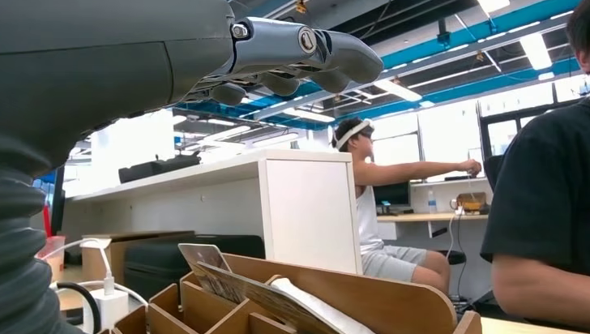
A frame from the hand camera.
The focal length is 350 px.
From the surface at 400,303 to the organizer at 391,305 it is 0.5 cm.
In this photo, of the organizer at 391,305 and the surface at 318,276, the more distant one is the surface at 318,276.
The surface at 318,276 and the surface at 386,295 sit about 3.9 cm from each other.
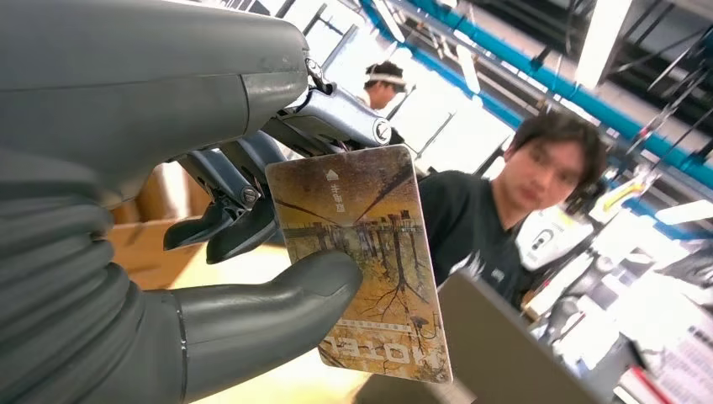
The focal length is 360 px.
From the surface at 453,214 to the surface at 463,258 it is 10.0 cm.
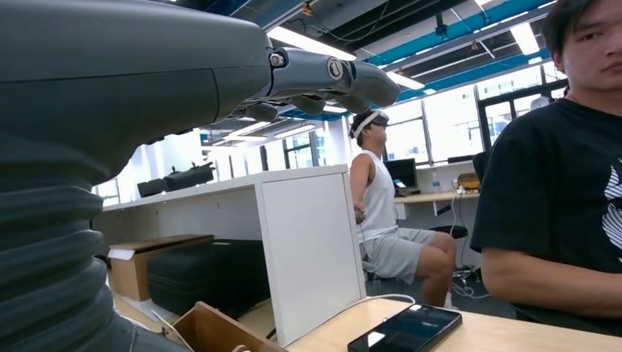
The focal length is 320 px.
From the surface at 440,300 to the surface at 603,68 it is 104.4 cm.
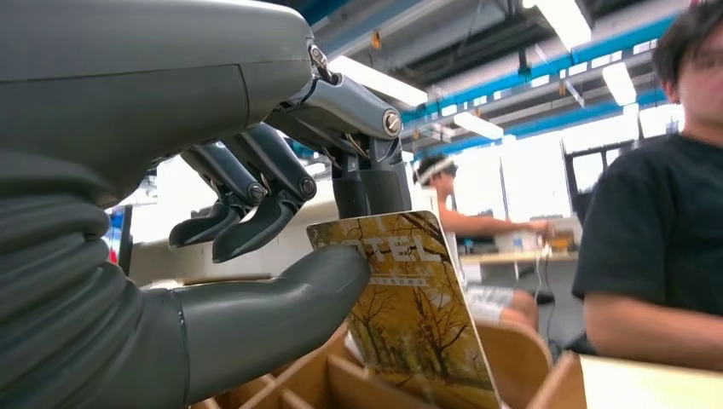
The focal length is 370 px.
From the surface at 535,271 to the surface at 653,361 it is 143.0 cm.
